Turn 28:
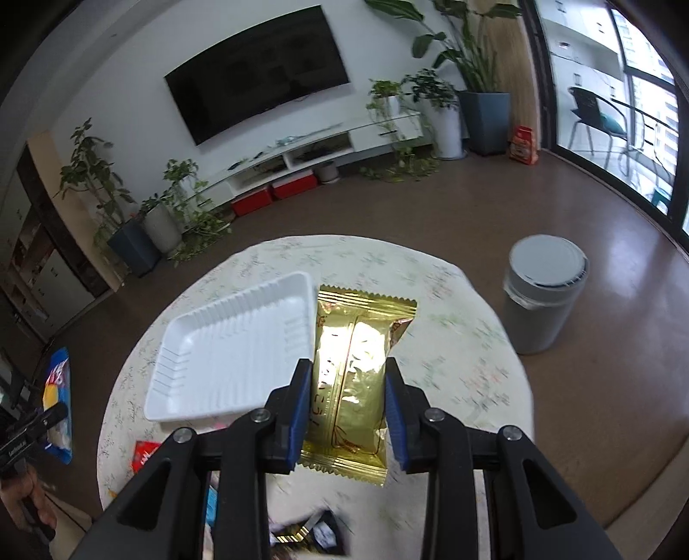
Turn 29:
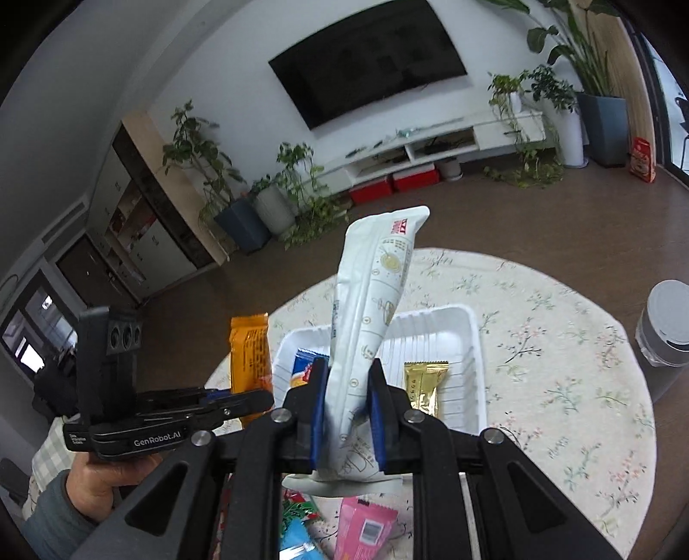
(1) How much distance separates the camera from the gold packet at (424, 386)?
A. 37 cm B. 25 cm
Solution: B.
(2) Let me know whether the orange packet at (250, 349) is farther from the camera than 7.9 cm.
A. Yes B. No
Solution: A.
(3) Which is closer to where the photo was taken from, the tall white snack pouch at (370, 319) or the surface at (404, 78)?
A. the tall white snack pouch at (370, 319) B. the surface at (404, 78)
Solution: A.
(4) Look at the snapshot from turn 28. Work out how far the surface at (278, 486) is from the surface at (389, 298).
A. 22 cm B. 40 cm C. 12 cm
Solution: A.
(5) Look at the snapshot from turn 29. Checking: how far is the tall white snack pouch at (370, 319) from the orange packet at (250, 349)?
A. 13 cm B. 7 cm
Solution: A.
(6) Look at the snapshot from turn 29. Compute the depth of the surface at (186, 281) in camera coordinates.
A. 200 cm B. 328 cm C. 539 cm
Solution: B.
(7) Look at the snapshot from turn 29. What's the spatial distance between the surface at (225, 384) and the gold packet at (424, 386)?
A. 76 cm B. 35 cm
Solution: B.
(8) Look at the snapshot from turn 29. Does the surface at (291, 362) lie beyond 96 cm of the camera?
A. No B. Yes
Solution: A.
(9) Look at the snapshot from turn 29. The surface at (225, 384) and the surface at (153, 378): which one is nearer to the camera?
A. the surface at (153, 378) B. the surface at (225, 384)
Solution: B.
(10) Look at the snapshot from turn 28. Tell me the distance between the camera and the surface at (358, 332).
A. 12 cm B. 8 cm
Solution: A.
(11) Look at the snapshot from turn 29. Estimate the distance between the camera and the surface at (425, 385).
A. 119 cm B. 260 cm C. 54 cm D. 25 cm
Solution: D.
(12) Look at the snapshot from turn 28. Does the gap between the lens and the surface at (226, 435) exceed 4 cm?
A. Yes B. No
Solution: A.
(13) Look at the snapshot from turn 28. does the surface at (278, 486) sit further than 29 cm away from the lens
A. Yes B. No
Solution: B.
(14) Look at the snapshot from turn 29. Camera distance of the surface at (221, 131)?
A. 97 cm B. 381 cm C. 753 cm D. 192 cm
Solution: D.
